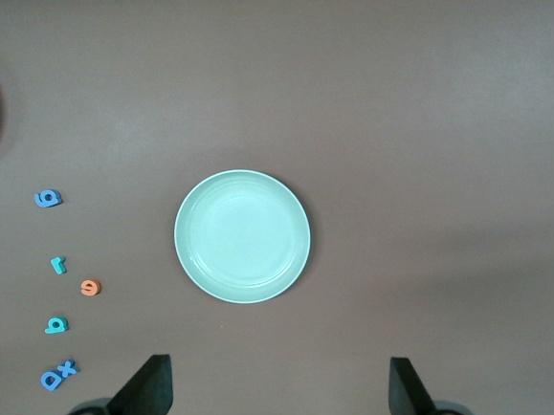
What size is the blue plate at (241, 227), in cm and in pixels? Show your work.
True size ≈ 19.7 cm
Edge pixels: (174, 236), (309, 236)
Size in the image = 309 − 174 = 135 px
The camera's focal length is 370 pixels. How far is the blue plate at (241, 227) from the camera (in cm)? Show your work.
Distance = focal length × true size / size in the image = 370 × 19.7 / 135 = 54.0 cm
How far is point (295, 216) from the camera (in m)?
0.549
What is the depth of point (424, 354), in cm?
59.6
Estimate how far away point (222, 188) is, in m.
0.547
